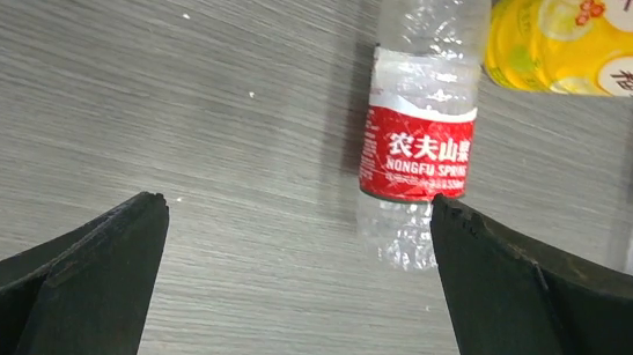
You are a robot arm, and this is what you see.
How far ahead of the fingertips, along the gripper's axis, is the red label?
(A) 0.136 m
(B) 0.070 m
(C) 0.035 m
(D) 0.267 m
(B)
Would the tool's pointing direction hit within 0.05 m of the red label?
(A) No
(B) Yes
(A)
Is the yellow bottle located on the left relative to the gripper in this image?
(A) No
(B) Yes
(A)
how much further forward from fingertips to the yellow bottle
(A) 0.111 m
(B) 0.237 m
(A)
